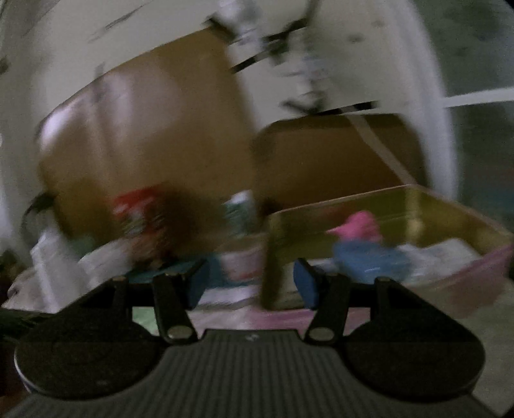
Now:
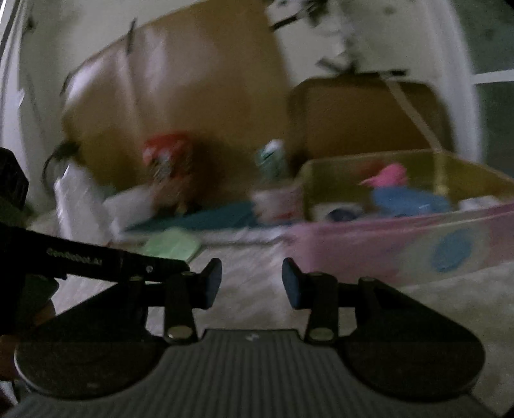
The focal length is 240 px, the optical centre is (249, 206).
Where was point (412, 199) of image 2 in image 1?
[377, 255]
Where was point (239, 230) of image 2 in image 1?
[209, 288]
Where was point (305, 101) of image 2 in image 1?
[271, 148]
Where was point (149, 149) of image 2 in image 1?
[121, 206]
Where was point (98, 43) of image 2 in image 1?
[68, 88]
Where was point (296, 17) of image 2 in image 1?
[258, 56]
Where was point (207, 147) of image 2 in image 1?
[177, 198]
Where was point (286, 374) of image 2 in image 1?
on the gripper
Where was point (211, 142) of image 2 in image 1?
[180, 194]
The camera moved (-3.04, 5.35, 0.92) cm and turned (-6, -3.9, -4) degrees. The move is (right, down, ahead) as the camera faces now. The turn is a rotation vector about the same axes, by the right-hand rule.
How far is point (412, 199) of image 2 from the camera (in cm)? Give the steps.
Match in image 1: (377, 255)
Lens distortion: too large to triangulate
Estimated depth ≈ 24.7 cm
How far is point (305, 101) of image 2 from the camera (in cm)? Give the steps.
Match in image 1: (271, 148)
Lens distortion: too large to triangulate
Estimated depth ≈ 46.9 cm
